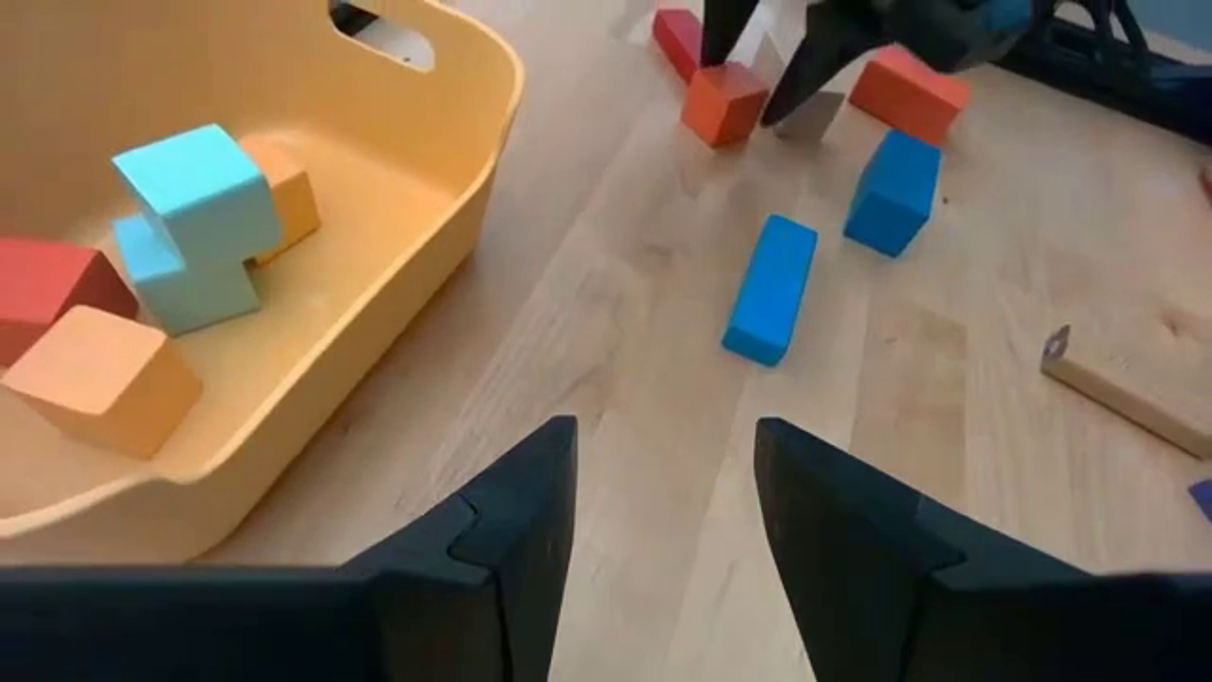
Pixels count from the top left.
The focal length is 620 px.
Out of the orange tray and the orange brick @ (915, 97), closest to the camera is the orange tray.
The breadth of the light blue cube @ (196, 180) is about 3 cm.
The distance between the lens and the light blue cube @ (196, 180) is 17 cm.
